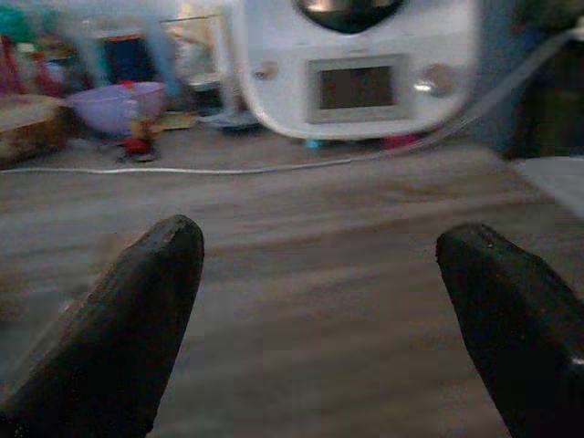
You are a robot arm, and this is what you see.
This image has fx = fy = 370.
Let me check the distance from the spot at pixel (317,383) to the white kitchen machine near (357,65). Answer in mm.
367 mm

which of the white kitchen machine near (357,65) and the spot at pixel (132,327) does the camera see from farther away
the white kitchen machine near (357,65)

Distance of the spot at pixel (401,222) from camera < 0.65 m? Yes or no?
yes

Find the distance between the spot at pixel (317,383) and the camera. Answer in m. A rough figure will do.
0.17 m

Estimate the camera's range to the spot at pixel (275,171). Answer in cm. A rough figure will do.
40 cm

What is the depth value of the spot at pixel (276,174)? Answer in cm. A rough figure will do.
39 cm

